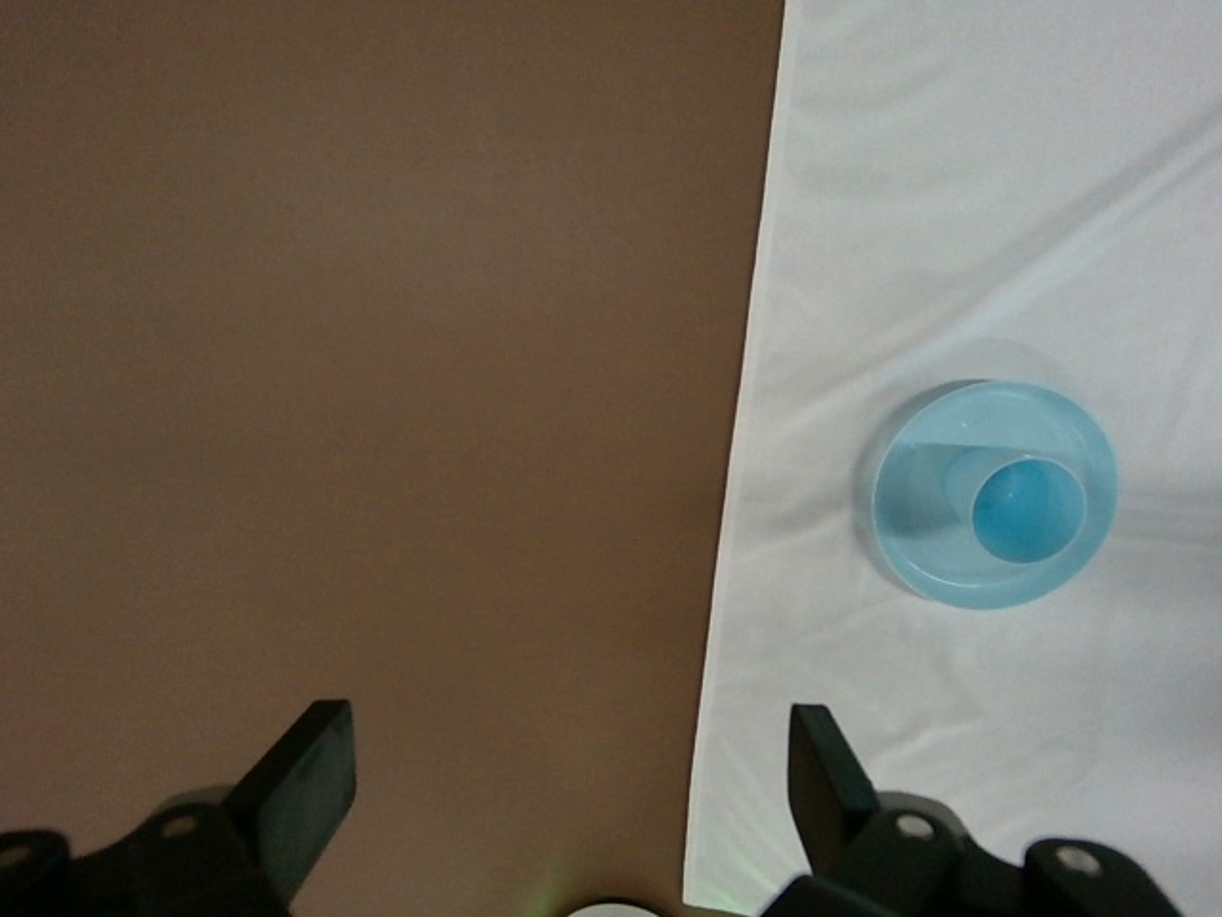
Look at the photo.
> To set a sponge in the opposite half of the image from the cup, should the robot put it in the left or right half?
Left.
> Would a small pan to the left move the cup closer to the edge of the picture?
Yes.
